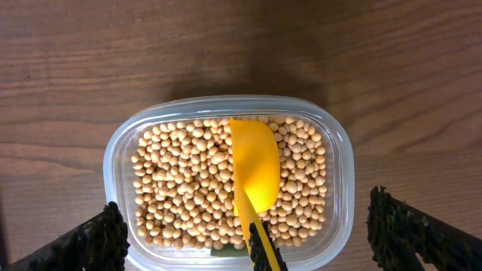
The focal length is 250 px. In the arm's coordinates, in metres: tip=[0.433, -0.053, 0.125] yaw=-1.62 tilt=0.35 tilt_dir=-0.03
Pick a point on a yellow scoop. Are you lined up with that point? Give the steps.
Yellow scoop: at (254, 147)
Going straight down, the gripper lands at: (239, 187)
Error right in the image: about 0.009 m
Error up in the image: about 0.022 m
Image right, in the arm's axes = (cos(yaw), sin(yaw)) = (cos(-1.62), sin(-1.62)) = (-0.049, -0.999)
Image up, in the arm's axes = (-sin(yaw), cos(yaw)) = (0.999, -0.049)
Move = error right * image right + error up * image up = 0.009 * (-0.049, -0.999) + 0.022 * (0.999, -0.049) = (0.022, -0.010) m
Goal = tip + move = (0.433, -0.053) + (0.022, -0.010) = (0.455, -0.063) m
Distance to move = sqrt(0.022^2 + (-0.010)^2) = 0.024 m
Lined up (within 0.02 m)? 0.024 >= 0.02, so no
